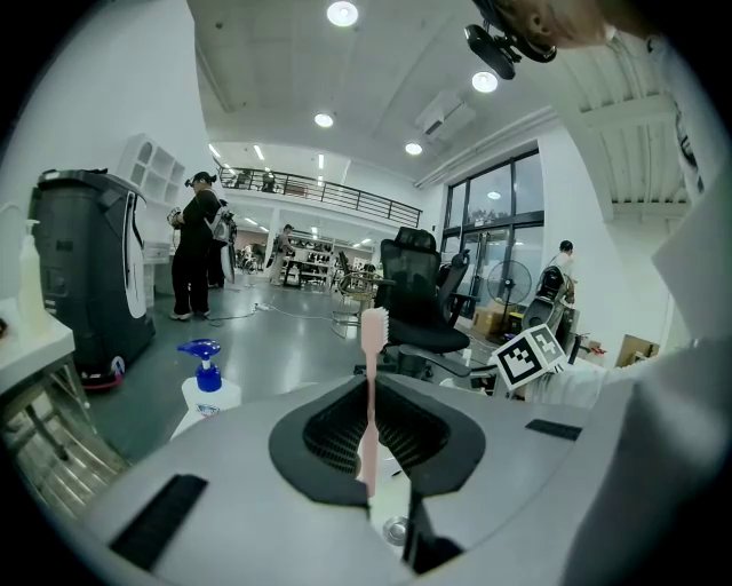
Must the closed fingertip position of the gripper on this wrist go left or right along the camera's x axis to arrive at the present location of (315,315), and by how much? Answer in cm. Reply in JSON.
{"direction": "left", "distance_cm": 76.1}

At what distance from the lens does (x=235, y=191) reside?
4.148m

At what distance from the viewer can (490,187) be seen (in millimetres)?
3910

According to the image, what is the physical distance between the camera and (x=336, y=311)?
9.081 ft

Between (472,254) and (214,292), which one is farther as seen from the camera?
(472,254)

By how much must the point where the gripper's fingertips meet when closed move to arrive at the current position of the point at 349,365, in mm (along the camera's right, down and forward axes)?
(-149, 529, 1182)

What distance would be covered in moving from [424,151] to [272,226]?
5566 millimetres

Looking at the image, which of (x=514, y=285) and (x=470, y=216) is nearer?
(x=514, y=285)

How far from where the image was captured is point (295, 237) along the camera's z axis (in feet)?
17.331

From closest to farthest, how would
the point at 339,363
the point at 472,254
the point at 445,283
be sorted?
the point at 339,363
the point at 445,283
the point at 472,254

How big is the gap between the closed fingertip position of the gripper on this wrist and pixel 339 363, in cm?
131.4

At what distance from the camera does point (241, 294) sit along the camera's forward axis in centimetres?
260.6

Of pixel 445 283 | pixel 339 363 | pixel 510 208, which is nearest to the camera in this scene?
pixel 339 363

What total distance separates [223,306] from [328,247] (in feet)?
13.945

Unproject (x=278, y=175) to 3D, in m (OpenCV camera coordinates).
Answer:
(-3.085, -4.047, 4.935)

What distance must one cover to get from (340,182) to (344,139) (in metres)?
1.677

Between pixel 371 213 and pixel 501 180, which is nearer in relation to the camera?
pixel 501 180

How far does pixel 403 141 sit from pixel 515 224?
4246 millimetres

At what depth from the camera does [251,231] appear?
17.189 feet

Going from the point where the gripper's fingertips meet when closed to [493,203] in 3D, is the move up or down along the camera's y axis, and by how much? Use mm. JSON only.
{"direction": "up", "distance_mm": 2505}

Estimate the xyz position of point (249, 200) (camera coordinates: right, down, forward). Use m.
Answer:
(-3.671, -2.854, 4.412)

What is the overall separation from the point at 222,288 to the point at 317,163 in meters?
5.417

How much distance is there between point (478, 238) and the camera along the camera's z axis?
426.4 centimetres

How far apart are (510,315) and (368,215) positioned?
4927 mm

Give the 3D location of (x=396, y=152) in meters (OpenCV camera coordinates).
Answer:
(1.002, -4.817, 4.966)

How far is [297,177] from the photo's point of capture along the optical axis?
4.854 meters

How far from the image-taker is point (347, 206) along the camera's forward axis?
18.185 ft
